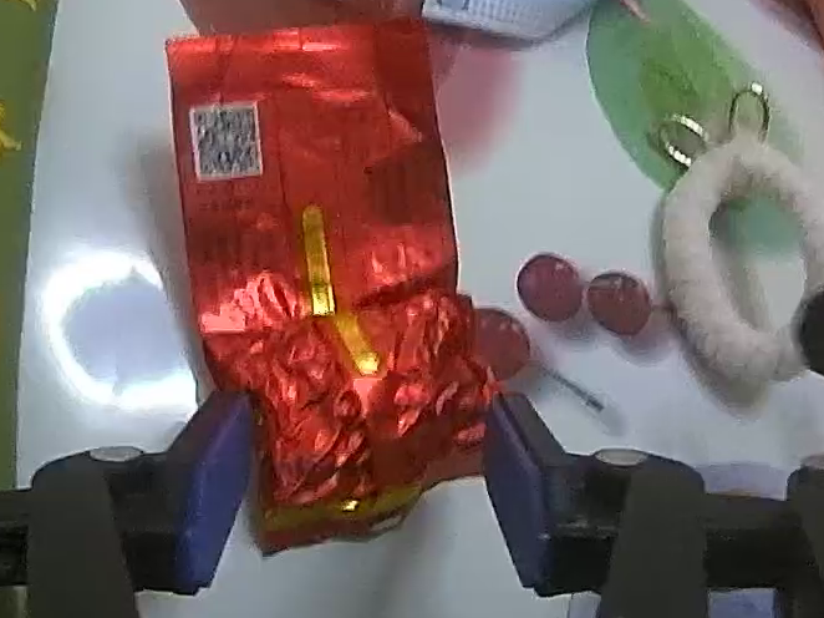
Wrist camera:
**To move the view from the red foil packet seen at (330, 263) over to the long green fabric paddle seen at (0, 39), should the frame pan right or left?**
left

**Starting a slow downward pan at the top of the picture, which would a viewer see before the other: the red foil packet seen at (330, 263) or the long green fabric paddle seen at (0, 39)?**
the long green fabric paddle

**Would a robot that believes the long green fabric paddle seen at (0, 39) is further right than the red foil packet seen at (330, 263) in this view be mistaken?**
yes

